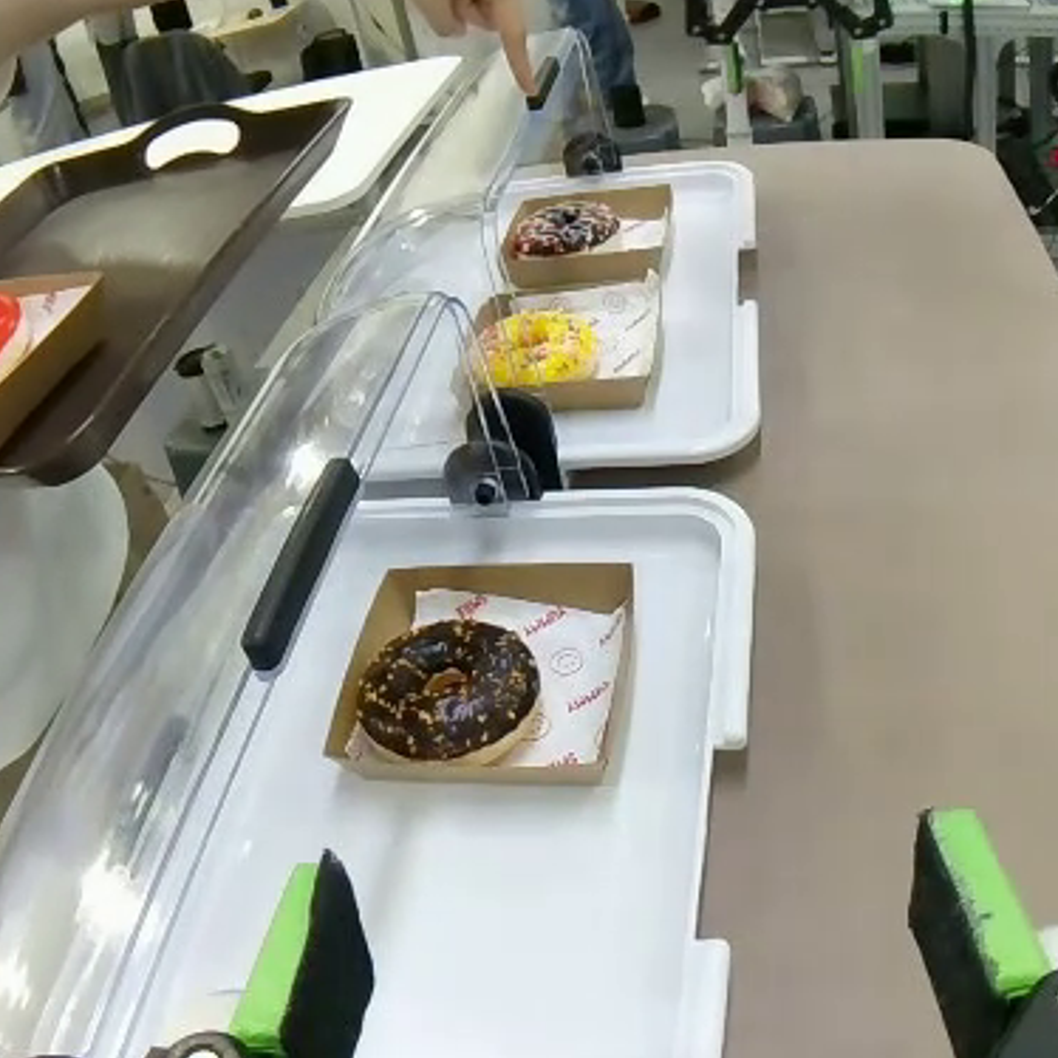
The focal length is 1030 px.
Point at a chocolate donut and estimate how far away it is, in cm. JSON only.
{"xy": [448, 694], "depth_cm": 50.6}
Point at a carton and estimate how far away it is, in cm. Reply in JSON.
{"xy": [637, 205], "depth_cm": 90.4}
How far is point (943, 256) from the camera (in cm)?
78.8
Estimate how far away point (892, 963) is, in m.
0.395
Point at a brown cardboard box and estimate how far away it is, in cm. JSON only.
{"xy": [567, 586], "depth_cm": 55.9}
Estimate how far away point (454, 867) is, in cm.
46.4
